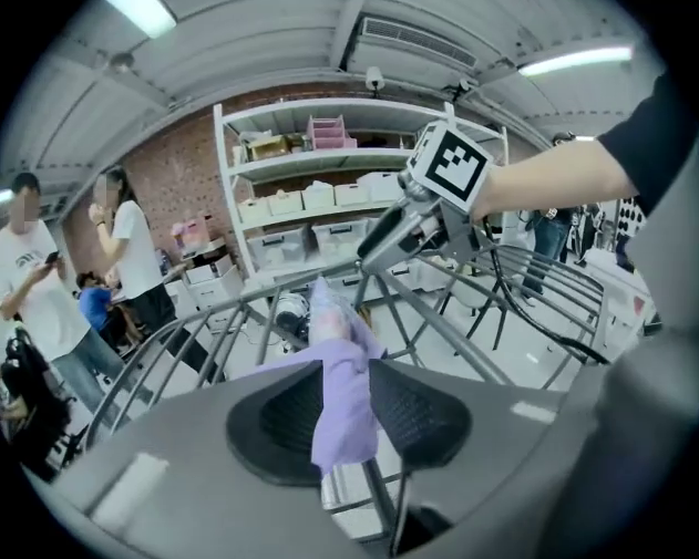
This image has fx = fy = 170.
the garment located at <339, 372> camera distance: 0.15 m.
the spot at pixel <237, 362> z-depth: 1.17 m.
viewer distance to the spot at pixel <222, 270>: 1.40 m.
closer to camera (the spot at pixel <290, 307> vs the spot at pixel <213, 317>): The spot at pixel <290, 307>.
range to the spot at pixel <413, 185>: 0.17 m.
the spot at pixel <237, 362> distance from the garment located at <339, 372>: 1.51 m.
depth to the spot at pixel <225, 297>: 1.40 m.
